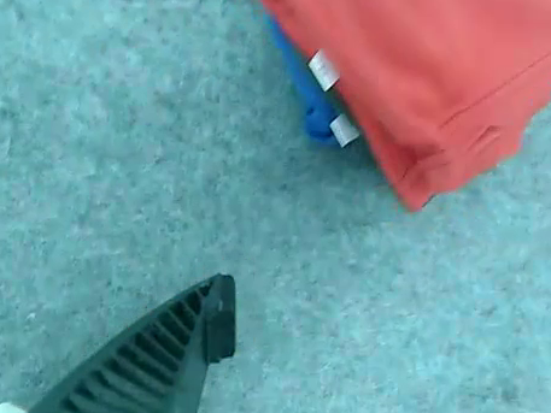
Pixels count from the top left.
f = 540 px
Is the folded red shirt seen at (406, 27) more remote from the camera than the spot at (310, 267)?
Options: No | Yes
No

